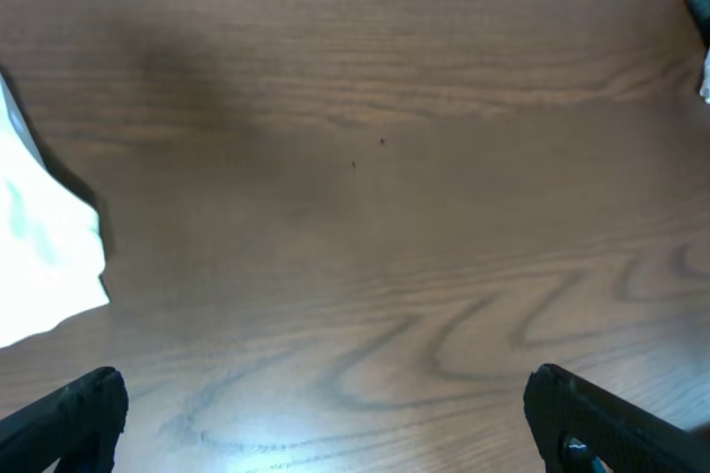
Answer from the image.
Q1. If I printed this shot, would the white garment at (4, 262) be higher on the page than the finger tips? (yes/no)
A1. yes

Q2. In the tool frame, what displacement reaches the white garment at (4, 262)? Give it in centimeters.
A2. 19.4 cm to the left, 5.4 cm down, 15.0 cm forward

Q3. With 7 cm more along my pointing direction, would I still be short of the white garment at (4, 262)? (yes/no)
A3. yes

